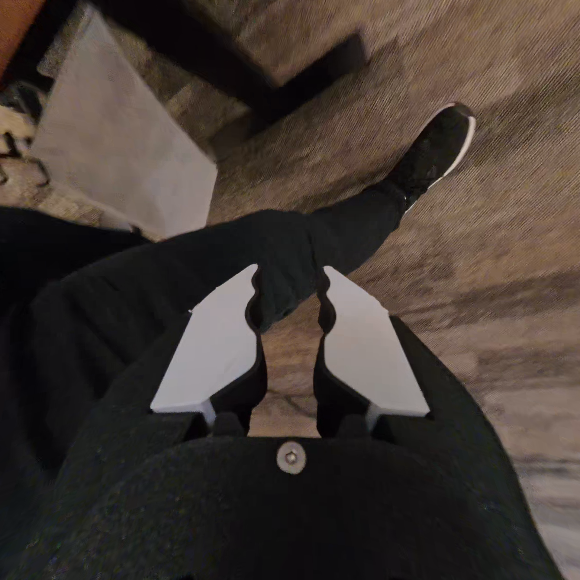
> From this vantage point, how far off is pixel 497,281 (millimetres)?
786 mm.
> From this vantage point, how far off is pixel 357,218 (millimetres)?
429 mm.
> From this vantage point, how far off is pixel 246,250 (millimetres)?
280 mm.
> From this vantage point, how far off is pixel 10,118 (millimetres)?
1123 mm.
> From this vantage point, how far off is pixel 127,262 (millimetres)?
217 mm.
> From this vantage point, how far off is pixel 37,336 (millimetres)?
174 mm.
